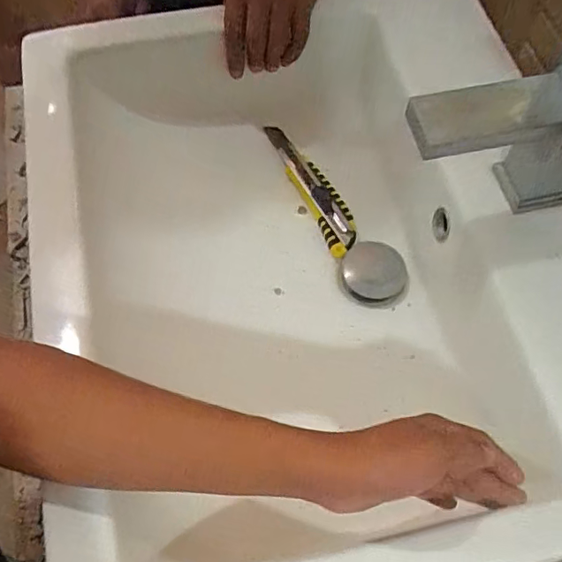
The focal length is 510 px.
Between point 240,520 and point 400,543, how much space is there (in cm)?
13.1

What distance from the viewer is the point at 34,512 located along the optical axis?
1.438 feet

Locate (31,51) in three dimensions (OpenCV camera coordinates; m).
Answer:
(-0.248, -0.220, 0.539)

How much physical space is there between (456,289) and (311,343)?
14.2 cm

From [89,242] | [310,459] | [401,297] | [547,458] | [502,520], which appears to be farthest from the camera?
[401,297]

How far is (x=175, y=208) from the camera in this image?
0.61 metres

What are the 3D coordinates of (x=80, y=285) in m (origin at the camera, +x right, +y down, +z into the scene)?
(-0.168, 0.007, 0.426)

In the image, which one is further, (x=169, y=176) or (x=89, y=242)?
(x=169, y=176)

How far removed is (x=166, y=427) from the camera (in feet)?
0.93

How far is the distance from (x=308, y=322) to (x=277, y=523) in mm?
198

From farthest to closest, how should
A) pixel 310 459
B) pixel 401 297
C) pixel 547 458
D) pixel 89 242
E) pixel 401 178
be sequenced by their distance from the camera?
1. pixel 401 178
2. pixel 401 297
3. pixel 89 242
4. pixel 547 458
5. pixel 310 459

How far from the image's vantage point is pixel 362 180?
0.60m

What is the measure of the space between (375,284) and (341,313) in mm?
47

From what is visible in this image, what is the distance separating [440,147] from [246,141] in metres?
0.31

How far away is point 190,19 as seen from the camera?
22.25 inches

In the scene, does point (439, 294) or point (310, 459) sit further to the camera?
point (439, 294)

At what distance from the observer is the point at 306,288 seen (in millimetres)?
525

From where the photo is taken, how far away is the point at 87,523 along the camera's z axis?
11.89 inches

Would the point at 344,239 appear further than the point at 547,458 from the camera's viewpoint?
Yes

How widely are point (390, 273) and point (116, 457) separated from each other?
0.34 m

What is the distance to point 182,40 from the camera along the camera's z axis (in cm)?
56.4

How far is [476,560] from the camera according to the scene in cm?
30.1

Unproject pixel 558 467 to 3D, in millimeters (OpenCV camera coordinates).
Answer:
(203, 138, 363)
